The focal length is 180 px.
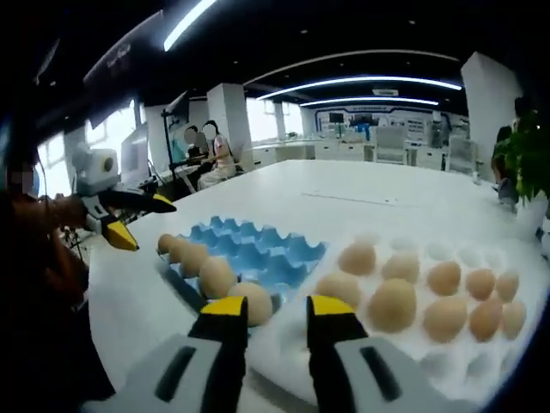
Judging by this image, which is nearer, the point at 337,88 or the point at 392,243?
the point at 392,243

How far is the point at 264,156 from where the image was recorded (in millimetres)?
3389

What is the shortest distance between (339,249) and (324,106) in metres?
7.238

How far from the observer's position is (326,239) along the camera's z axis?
0.953 ft

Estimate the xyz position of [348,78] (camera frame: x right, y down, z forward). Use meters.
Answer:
(1.874, -3.554, 3.531)

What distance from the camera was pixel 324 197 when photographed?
464mm

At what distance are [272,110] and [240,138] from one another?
7.541 feet

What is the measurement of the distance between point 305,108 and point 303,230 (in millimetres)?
6889

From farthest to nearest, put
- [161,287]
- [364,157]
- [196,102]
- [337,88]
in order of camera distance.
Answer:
[337,88], [196,102], [364,157], [161,287]

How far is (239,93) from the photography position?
3916 millimetres

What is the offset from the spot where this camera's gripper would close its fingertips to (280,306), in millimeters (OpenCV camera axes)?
(-9, 26, 15)

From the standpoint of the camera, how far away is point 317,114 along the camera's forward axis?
19.175ft

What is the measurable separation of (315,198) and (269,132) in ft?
19.132

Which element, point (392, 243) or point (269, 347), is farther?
point (392, 243)

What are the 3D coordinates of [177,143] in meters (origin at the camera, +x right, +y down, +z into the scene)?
(-1.047, -0.731, 1.583)

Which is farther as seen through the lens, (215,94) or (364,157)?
(215,94)

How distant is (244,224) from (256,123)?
5.765m

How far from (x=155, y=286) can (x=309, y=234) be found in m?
0.274

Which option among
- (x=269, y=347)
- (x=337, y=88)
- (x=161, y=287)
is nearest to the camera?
(x=269, y=347)

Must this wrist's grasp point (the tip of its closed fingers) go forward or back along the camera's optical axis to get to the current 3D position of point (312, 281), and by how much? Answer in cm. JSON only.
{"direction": "forward", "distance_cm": 3.6}

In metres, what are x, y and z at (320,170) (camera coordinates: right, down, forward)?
(0.188, -0.188, 0.771)

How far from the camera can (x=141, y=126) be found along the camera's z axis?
1.763ft

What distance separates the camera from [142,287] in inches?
8.37

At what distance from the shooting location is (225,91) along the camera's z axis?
3605mm

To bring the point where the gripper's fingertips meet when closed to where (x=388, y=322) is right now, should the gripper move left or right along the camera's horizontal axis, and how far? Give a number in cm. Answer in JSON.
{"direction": "right", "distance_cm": 7.3}

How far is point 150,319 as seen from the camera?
0.159m

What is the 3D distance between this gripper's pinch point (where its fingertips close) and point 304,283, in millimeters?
41
